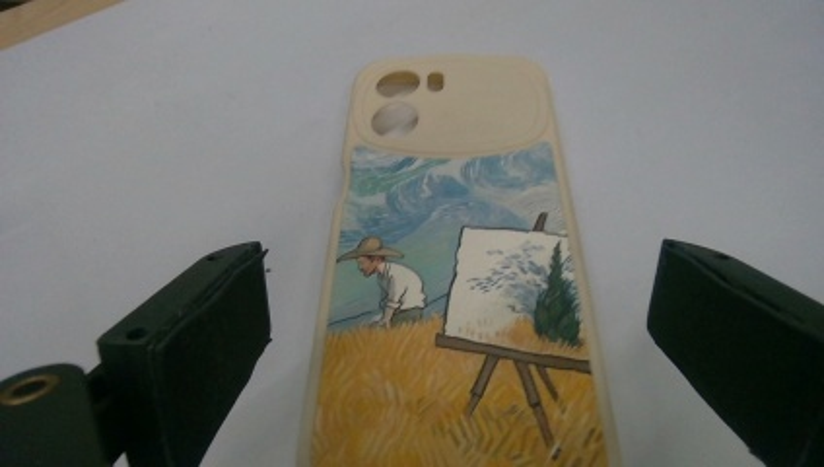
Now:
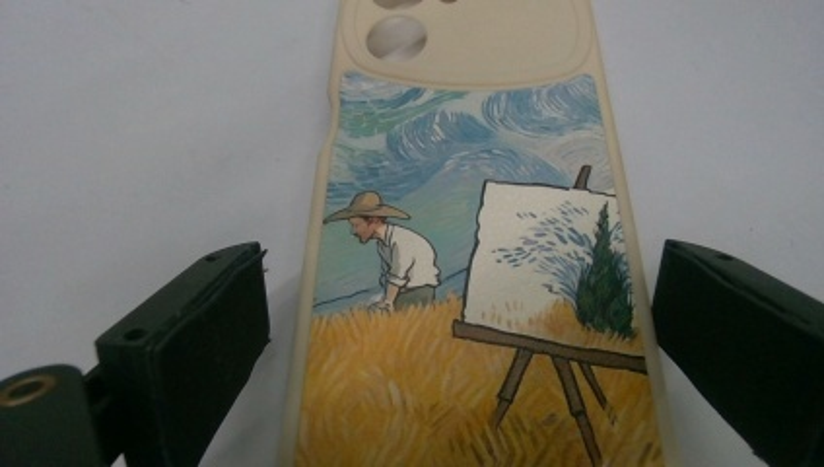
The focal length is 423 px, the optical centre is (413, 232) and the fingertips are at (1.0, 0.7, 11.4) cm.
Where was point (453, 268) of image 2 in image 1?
[437, 294]
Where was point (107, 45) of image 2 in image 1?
[171, 130]
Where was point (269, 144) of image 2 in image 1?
[294, 204]
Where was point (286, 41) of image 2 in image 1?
[309, 124]
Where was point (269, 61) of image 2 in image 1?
[295, 139]
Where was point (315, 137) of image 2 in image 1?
[331, 197]
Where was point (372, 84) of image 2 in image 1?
[375, 155]
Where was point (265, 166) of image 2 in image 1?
[291, 220]
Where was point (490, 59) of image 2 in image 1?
[468, 133]
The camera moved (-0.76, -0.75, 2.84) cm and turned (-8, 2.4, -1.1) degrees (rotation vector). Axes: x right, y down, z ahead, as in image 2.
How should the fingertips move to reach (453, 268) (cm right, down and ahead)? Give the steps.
In image 1: (437, 294)
Lens distortion: small
Without the rotation = (437, 294) rotated by (8, -2.4, 1.1) degrees = (418, 235)
Shift in x = 418 - 453 = -35 px
Pixels from centre = 418 - 413 = 5 px
Depth = (focal length * move right - pixels from centre * move ahead) / shift = (423 * (-0.76) - 5 * 2.84) / (-35) = (-321.48 - 14.2) / (-35) = -335.68 / (-35) = 9.6 cm
Right of the camera = (x - centre x) * depth / focal length = (453 - 413) * 9.6 / 423 = 0.9 cm
Down from the camera = (y - centre y) * depth / focal length = (268 - 232) * 9.6 / 423 = 0.8 cm
Offset = (right, down, depth) - fingertips = (0.9, 0.8, 9.6) - (1.0, 0.7, 11.4) = (-0.1, 0.1, -1.8) cm
Between the fingers? yes
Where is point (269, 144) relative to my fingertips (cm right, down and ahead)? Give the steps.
In image 1: (294, 204)
Lens distortion: small
Without the rotation = (294, 204) rotated by (8, -2.4, 1.1) degrees = (273, 140)
Shift in x = 273 - 269 = 4 px, too small to triangulate
Depth by eye: about 12.7 cm
Right of the camera = (x - centre x) * depth / focal length = (269 - 413) * 12.7 / 423 = -4.3 cm
Down from the camera = (y - centre y) * depth / focal length = (144 - 232) * 12.7 / 423 = -2.6 cm
Offset = (right, down, depth) - fingertips = (-4.3, -2.6, 12.7) - (1.0, 0.7, 11.4) = (-5.3, -3.3, 1.3) cm
Between the fingers? no
